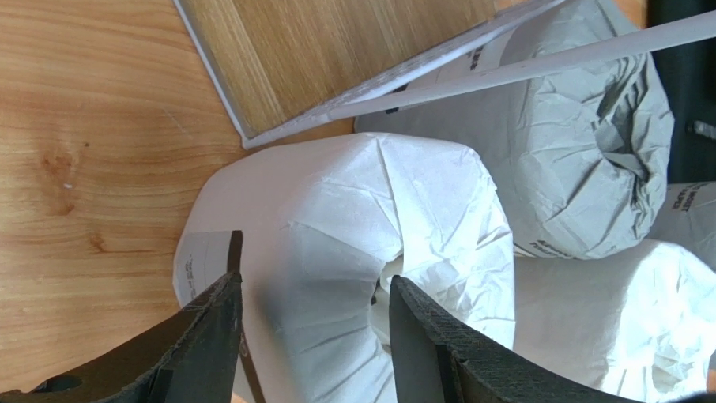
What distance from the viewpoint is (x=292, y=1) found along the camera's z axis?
0.819ft

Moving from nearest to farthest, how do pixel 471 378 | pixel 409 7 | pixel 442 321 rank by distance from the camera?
1. pixel 471 378
2. pixel 442 321
3. pixel 409 7

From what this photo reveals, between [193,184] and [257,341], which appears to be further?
[193,184]

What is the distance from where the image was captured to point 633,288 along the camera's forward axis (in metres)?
0.233

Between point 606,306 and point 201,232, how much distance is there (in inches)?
6.96

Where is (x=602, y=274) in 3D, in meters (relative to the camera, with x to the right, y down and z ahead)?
(0.110, 0.033, 0.240)

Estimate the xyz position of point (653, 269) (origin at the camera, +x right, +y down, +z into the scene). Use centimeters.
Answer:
(13.4, 3.1, 24.1)

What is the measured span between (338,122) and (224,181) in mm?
93

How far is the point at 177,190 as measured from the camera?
22.7 cm

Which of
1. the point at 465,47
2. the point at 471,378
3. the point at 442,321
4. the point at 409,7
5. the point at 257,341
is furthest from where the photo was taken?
the point at 409,7

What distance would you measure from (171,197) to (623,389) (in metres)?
0.216

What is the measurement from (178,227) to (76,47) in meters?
0.085

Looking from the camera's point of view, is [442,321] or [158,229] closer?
[442,321]

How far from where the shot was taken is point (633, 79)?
8.52 inches

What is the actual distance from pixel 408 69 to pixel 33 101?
0.150 metres

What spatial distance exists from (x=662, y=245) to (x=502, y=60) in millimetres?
120

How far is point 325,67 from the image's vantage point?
0.853ft

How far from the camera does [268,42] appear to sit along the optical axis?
242mm

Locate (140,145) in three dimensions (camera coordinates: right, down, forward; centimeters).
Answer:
(-9.5, -2.5, 21.7)

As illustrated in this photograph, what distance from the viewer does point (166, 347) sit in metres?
0.087

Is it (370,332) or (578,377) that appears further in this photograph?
(578,377)

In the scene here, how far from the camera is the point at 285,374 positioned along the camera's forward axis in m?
0.140

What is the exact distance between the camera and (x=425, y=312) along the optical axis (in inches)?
4.46
